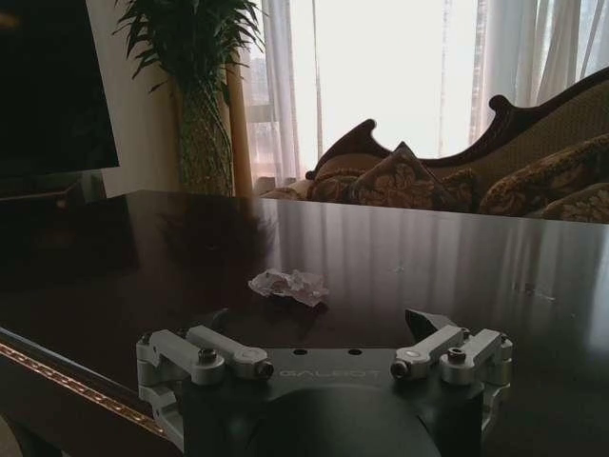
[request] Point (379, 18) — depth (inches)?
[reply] That's 85.1 in.
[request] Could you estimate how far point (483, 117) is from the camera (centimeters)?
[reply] I'd estimate 206.0 cm.
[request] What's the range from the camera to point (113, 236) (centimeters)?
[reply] Somewhere near 51.1 cm.
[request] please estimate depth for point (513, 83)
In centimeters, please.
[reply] Depth: 195.6 cm.
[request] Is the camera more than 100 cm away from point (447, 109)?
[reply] yes
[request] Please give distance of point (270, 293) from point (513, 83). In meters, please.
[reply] Around 2.170 m, point to point.
